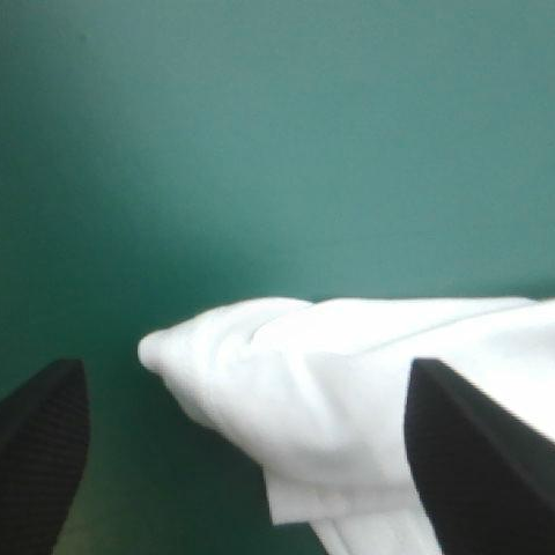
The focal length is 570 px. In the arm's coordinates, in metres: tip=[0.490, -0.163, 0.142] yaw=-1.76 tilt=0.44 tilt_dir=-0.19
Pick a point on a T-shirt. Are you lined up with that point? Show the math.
T-shirt: at (482, 370)
Where the gripper would land: (252, 374)
Error right in the image ≈ 0.069 m
Error up in the image ≈ -0.002 m
Image right, in the arm's axes = (cos(yaw), sin(yaw)) = (cos(-1.76), sin(-1.76)) = (-0.188, -0.982)
Image up, in the arm's axes = (-sin(yaw), cos(yaw)) = (0.982, -0.188)
Move = error right × image right + error up × image up = 0.069 × (-0.188, -0.982) + (-0.002) × (0.982, -0.188) = (-0.015, -0.067) m
Goal = tip + move = (0.490, -0.163) + (-0.015, -0.067) = (0.475, -0.230) m
Length of the move = √((-0.015)² + (-0.067)²) = 0.069 m
Lined up (within 0.02 m)? 0.069 ≥ 0.02, so no
